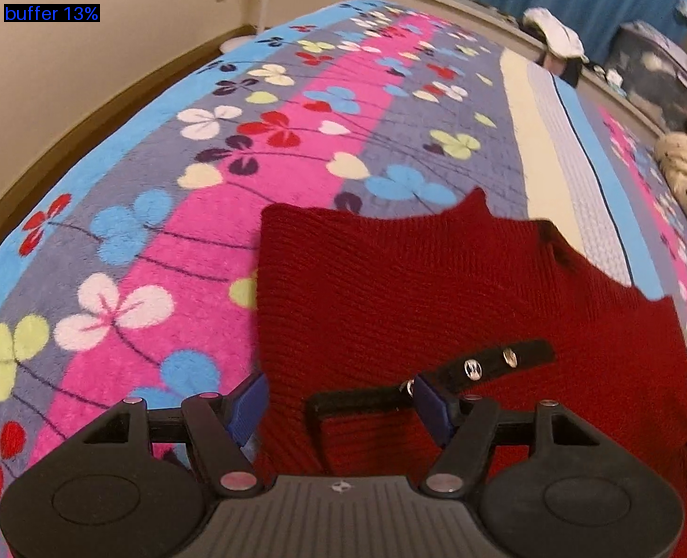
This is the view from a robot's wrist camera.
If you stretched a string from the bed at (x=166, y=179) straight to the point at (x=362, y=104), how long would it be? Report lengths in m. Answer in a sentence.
The distance separating the bed at (x=166, y=179) and the point at (x=362, y=104) is roughly 0.269 m.

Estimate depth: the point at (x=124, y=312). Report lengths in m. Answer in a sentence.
From the viewpoint of this photo, the point at (x=124, y=312) is 0.197 m away.

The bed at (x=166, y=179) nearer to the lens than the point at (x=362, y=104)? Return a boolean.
true

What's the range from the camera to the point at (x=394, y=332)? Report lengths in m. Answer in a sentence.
In this image, the depth of the point at (x=394, y=332) is roughly 0.213 m.

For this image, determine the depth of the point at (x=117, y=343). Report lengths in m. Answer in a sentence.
From the look of it, the point at (x=117, y=343) is 0.184 m from the camera.

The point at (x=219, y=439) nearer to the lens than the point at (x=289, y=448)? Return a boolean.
true

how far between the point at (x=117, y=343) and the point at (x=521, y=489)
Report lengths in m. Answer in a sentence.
Going straight from the point at (x=117, y=343) to the point at (x=521, y=489) covers 0.221 m.

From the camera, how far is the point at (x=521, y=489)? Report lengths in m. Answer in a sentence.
Seen from the camera, the point at (x=521, y=489) lies at a depth of 0.051 m.

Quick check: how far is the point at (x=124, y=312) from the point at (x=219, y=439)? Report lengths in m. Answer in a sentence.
From the point at (x=124, y=312) to the point at (x=219, y=439) it is 0.171 m.

